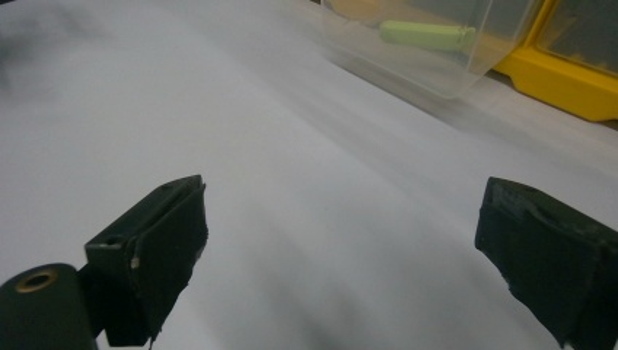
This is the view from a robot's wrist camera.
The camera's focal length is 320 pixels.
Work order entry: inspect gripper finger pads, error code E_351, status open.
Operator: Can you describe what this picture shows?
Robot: Two dark gripper fingers are held over a white surface, with a clear plastic container holding a light green object and a yellow unit at the upper right.
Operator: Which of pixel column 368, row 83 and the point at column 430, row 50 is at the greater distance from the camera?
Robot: Pixel column 368, row 83 is deeper.
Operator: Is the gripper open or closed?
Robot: It is open.
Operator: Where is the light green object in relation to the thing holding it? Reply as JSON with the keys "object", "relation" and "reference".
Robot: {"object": "light green object", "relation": "in", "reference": "clear plastic container"}
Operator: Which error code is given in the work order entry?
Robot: The error code given is E_351.
